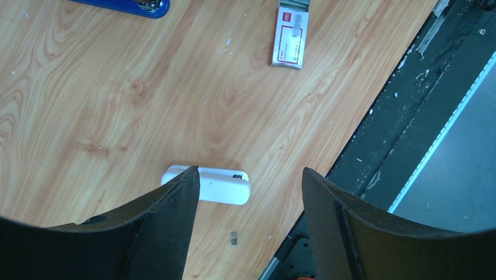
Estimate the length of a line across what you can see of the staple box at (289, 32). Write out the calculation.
Real size ≈ 3.9 cm
Endpoints: (275, 30), (306, 35)
Apparent size = √((306 − 275)² + (35 − 30)²) = 31 px
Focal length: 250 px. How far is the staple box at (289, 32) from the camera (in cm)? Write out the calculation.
Distance = focal length × real size / apparent size = 250 × 3.9 / 31 = 31.5 cm
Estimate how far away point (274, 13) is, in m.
0.312
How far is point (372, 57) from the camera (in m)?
0.344
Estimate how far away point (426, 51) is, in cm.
35.3
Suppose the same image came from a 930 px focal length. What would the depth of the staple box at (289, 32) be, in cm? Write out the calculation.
Distance = focal length × real size / apparent size = 930 × 3.9 / 31 = 117.0 cm
